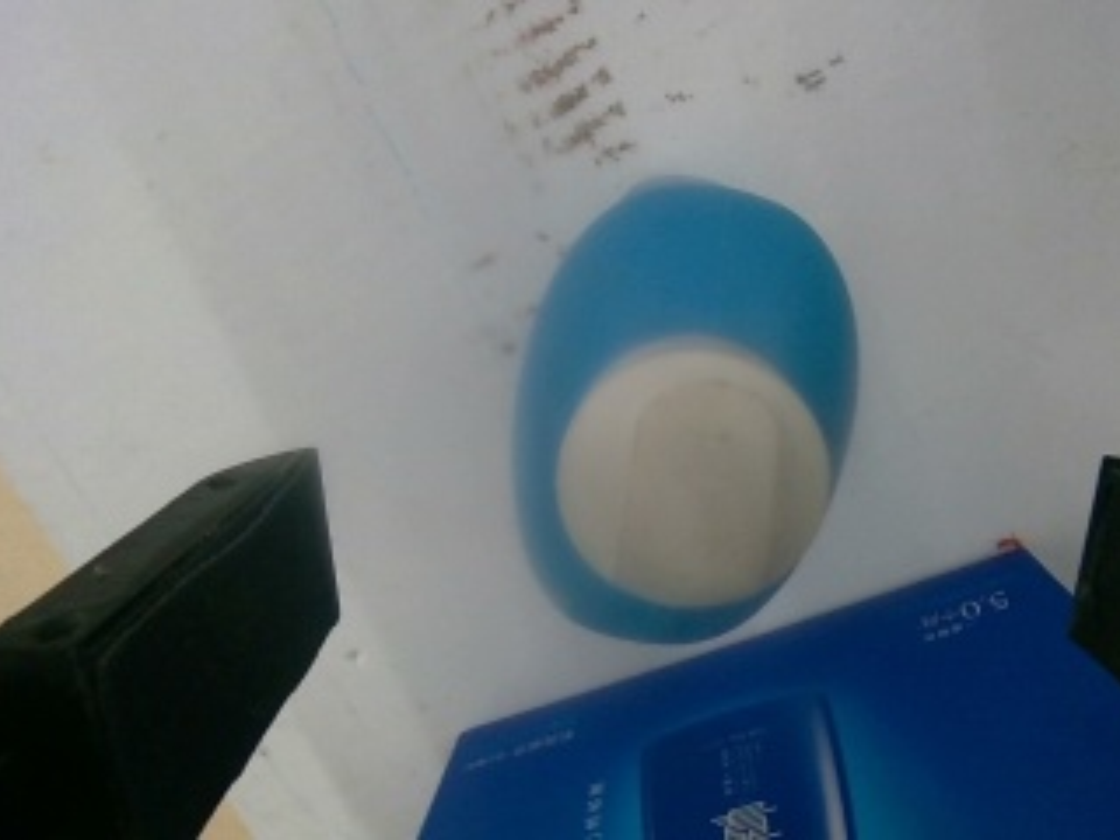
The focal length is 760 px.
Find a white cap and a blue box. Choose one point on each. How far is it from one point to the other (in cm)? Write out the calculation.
White cap: at (691, 470), depth ≈ 8.3 cm
Blue box: at (908, 719), depth ≈ 23.6 cm
Offset in the image plane ≈ 12.1 cm
Depth offset = 23.6 - 8.3 = 15.3 cm
Distance = sqrt(offset in the image plane^2 + depth offset^2) = sqrt(12.1^2 + 15.3^2) = 19.5 cm
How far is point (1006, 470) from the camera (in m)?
0.286
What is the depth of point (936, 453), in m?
0.285
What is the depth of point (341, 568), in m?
0.307
